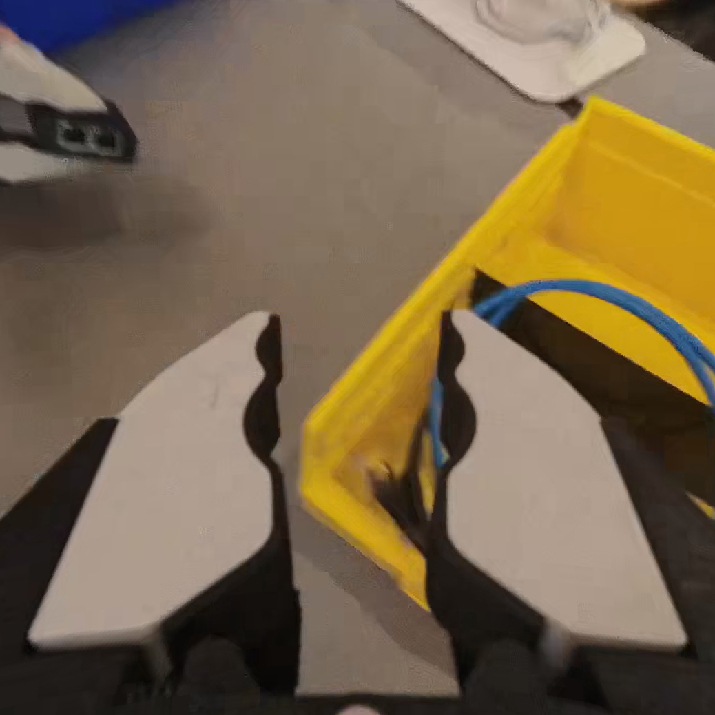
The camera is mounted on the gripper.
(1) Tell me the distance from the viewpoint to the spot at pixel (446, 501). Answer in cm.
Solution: 7.7 centimeters
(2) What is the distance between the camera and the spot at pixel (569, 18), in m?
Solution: 0.554 meters
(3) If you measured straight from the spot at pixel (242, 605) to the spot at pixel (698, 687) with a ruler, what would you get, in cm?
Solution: 5.1 centimeters
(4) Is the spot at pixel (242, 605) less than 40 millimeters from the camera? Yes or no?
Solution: No
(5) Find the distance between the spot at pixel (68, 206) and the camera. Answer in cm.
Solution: 41.4 centimeters
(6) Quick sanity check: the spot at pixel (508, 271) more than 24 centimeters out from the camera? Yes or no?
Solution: Yes
